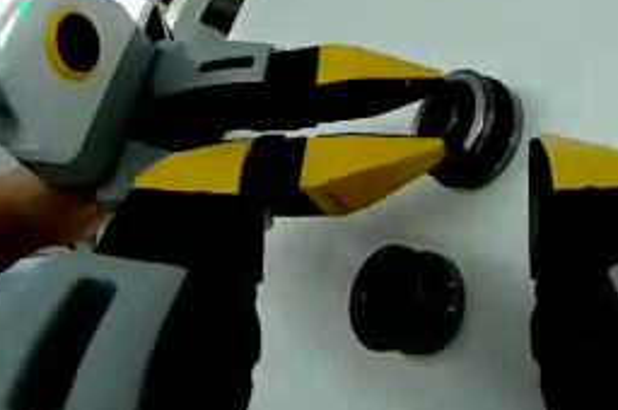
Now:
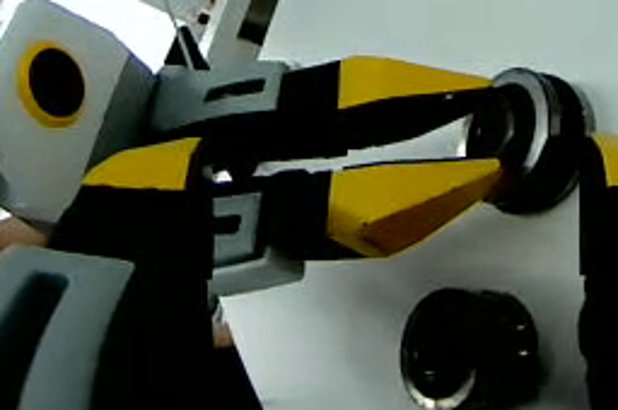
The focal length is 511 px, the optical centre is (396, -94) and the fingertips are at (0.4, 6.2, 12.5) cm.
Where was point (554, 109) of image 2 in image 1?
[490, 105]
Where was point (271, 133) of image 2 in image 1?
[256, 102]
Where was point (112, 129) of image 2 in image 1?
[118, 87]
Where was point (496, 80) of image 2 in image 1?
[446, 76]
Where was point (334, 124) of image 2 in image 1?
[313, 99]
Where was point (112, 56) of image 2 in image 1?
[123, 25]
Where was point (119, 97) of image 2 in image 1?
[126, 61]
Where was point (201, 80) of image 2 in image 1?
[195, 54]
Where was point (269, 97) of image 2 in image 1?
[257, 72]
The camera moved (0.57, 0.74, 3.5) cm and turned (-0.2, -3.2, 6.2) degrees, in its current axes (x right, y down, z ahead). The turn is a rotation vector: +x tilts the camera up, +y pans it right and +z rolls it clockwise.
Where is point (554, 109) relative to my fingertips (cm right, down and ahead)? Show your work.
Same point in image 1: (490, 105)
Lens distortion: too large to triangulate
Depth ≈ 12.4 cm
Right of the camera ≈ 4.2 cm
Down from the camera ≈ 5.4 cm
Offset = (right, down, depth) − fingertips = (4.2, 5.4, 12.4) − (0.4, 6.2, 12.5) = (3.8, -0.8, -0.1) cm
Would the fingertips close on that exact spot? maybe
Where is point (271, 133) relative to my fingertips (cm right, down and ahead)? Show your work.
Same point in image 1: (256, 102)
Lens distortion: significant, but it mostly cancels in the depth
Without the rotation = (256, 102) rotated by (0.2, 3.2, -6.2) degrees = (308, 110)
Disparity in x = 308 − 271 = 37 px
Pixels from centre = 308 − 396 = -88 px
Depth = (focal length × move right − pixels from centre × move ahead) / disparity = (511 × 0.57 − (-88) × 3.5) / 37 = (291.27 − (-308)) / 37 = 599.27 / 37 = 16.2 cm
Right of the camera ≈ -4.3 cm
Down from the camera ≈ 8.0 cm
Offset = (right, down, depth) − fingertips = (-4.3, 8.0, 16.2) − (0.4, 6.2, 12.5) = (-4.7, 1.8, 3.7) cm
Would the fingertips close on that exact spot? no
